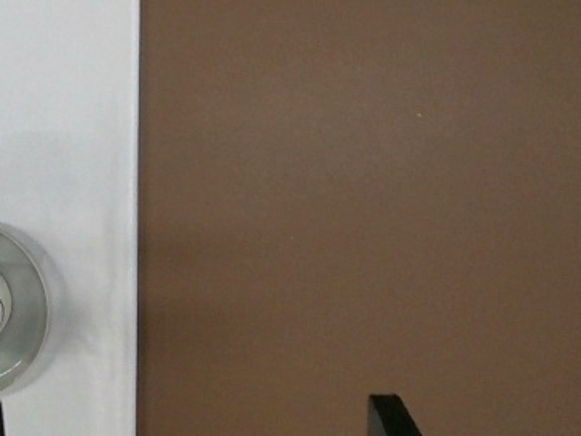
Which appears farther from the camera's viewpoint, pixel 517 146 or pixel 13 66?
pixel 517 146

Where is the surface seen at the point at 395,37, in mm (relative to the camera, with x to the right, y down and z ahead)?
(104, -181, 622)

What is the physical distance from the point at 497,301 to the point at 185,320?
1.030 ft

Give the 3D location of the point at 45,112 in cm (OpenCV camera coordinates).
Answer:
(-24.7, -10.6, 59.6)

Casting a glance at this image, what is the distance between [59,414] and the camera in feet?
2.032

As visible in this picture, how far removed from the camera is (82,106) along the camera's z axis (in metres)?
0.599

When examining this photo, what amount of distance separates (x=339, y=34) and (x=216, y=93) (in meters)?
0.137

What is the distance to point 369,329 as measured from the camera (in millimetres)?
640

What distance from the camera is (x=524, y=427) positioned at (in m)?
0.660

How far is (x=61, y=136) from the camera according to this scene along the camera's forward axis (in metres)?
0.599

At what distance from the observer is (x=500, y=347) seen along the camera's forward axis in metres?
0.652

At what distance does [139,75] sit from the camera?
60.3 cm

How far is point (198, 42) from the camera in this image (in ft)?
1.986

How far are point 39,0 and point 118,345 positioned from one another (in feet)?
1.175

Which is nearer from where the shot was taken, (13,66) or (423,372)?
(13,66)

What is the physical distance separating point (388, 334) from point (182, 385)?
0.214 metres

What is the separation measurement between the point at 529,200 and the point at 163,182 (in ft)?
1.205

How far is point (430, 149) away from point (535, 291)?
7.02 inches

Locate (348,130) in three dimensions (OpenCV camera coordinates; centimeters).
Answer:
(5.7, -8.8, 62.5)

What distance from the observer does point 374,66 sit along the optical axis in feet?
2.042
